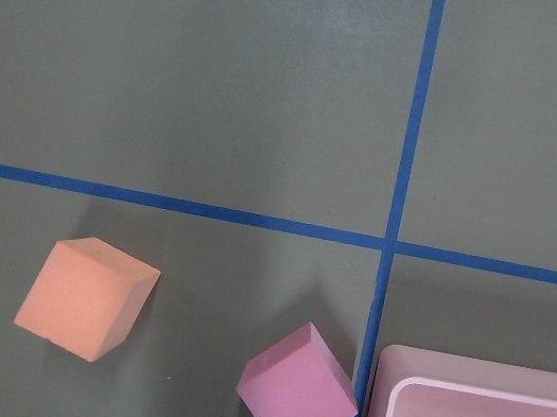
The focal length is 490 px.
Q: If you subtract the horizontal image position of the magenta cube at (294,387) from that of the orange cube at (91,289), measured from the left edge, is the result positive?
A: No
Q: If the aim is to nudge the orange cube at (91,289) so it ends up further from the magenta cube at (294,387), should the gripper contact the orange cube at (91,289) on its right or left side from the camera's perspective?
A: Right
